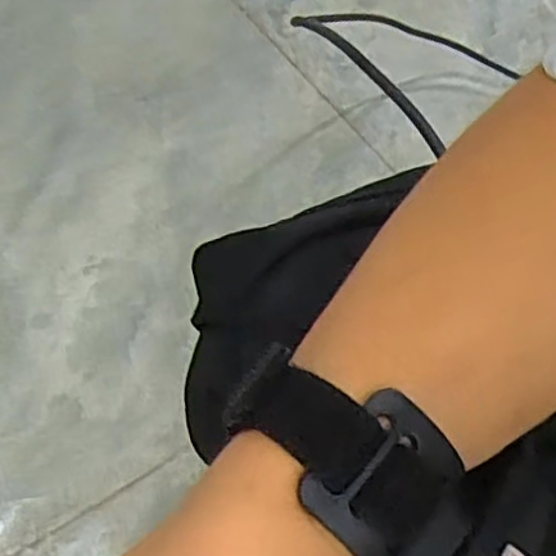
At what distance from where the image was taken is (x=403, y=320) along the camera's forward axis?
0.623 ft

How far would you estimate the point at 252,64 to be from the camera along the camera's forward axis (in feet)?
1.866

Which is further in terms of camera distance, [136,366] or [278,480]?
[136,366]

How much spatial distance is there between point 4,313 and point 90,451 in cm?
10.5

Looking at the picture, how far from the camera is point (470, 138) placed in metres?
0.232

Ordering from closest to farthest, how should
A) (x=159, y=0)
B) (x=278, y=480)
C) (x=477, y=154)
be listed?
(x=278, y=480)
(x=477, y=154)
(x=159, y=0)

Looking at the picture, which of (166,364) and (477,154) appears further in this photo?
(166,364)

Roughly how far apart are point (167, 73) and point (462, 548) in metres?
0.452

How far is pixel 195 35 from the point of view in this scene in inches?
22.89

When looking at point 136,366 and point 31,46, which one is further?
point 31,46

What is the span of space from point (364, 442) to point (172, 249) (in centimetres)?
32.3

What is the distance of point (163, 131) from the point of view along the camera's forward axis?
533mm

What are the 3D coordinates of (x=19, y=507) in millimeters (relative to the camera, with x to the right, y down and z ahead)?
(-139, 124, 391)

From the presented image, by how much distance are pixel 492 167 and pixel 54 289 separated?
1.053ft

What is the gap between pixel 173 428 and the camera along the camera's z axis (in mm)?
420

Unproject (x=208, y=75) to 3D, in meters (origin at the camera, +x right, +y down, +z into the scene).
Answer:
(-0.053, -0.156, 0.562)

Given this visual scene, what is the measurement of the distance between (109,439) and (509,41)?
1.457ft

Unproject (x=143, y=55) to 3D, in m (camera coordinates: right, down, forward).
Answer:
(-0.106, -0.174, 0.570)

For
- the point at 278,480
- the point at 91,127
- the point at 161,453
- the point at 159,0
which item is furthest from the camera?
the point at 159,0

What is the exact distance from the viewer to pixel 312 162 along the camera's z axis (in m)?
0.523

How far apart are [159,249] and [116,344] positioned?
0.072 m

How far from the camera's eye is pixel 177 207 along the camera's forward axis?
0.496 metres

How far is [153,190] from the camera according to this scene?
0.503 metres
